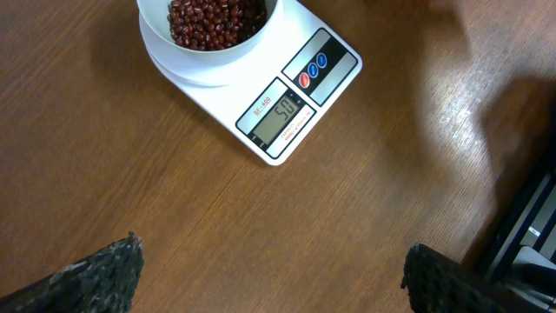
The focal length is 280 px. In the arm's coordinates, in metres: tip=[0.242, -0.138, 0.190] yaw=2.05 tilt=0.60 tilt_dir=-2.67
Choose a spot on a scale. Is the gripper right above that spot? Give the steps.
Scale: pixel (267, 94)
Where the gripper would land: (275, 217)
Error right in the image ≈ -0.010 m
Error up in the image ≈ 0.124 m
Image right, in the arm's axes = (cos(yaw), sin(yaw)) = (cos(2.05), sin(2.05)) = (-0.461, 0.887)
Image up, in the arm's axes = (-sin(yaw), cos(yaw)) = (-0.887, -0.461)
Move = error right · image right + error up · image up = -0.010 · (-0.461, 0.887) + 0.124 · (-0.887, -0.461) = (-0.105, -0.066) m
Target = tip + move = (0.242, -0.138) + (-0.105, -0.066) = (0.137, -0.204) m
Length of the move = √((-0.105)² + (-0.066)²) = 0.124 m
Lined up (within 0.02 m)? 0.124 ≥ 0.02, so no
